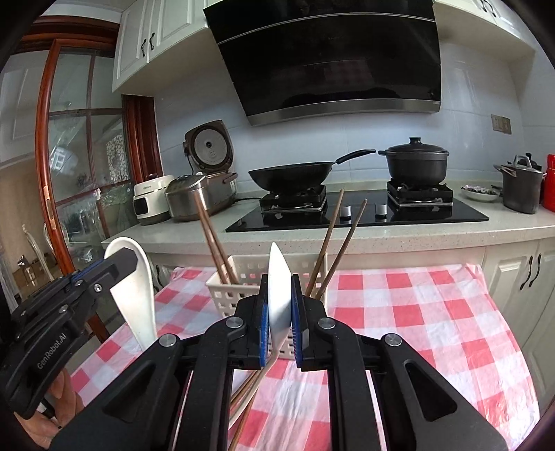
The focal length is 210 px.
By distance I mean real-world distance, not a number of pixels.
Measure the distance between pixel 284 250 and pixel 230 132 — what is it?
2.762 feet

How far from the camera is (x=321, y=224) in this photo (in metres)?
0.560

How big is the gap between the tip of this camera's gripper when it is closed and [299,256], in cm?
17.5

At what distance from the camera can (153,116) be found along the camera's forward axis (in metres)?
1.138

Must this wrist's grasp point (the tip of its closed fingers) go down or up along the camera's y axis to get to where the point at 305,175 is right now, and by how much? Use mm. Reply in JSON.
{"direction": "up", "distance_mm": 210}

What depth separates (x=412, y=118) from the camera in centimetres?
77.0

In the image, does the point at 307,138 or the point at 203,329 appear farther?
the point at 307,138

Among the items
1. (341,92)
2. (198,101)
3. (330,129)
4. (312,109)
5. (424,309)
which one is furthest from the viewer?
(198,101)

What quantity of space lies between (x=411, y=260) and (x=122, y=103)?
176.1 cm

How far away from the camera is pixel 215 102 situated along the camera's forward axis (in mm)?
1013

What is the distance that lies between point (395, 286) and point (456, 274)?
17.3 centimetres

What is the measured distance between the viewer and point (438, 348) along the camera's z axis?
0.737ft

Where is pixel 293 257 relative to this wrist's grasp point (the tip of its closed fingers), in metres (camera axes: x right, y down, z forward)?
(0.021, 0.004, 0.175)

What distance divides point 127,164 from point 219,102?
0.757 meters

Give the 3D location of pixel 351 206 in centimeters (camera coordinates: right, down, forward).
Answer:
(23.9, -7.6, 67.4)

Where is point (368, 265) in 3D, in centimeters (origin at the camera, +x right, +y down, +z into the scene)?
(21.5, 8.6, 48.0)

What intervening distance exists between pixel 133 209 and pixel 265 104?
1.176 meters

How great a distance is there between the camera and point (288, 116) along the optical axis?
0.867 metres

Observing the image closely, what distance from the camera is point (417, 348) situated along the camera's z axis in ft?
0.793

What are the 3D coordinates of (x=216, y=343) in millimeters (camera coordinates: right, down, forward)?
(-22, 41, 67)

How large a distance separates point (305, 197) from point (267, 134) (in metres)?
0.502

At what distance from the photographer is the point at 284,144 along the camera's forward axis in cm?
100.3

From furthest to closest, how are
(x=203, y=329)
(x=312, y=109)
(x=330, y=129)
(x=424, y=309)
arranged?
(x=330, y=129) > (x=312, y=109) > (x=203, y=329) > (x=424, y=309)

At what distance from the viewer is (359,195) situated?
0.810 metres

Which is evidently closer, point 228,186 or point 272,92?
point 272,92

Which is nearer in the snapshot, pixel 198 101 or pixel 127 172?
pixel 198 101

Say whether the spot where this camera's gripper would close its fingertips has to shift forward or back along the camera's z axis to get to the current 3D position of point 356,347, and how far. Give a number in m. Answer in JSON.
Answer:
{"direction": "back", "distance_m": 0.064}
